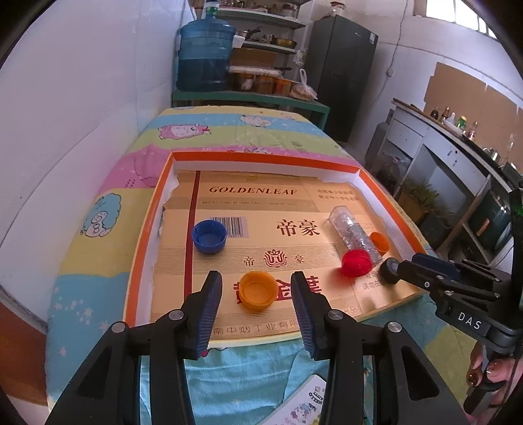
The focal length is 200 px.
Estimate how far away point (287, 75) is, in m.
1.681
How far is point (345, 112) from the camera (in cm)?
182.4
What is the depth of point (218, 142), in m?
0.360
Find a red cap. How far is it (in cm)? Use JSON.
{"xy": [356, 263], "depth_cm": 17.0}
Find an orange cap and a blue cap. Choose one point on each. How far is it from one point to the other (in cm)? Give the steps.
Orange cap: pixel (258, 286), depth ≈ 15.4 cm
Blue cap: pixel (209, 233), depth ≈ 18.2 cm
Difference across the image ≈ 6.0 cm
Depth difference = 18.2 − 15.4 = 2.8 cm
Distance = √(difference across the image² + depth difference²) = √(6.0² + 2.8²) = 6.6 cm
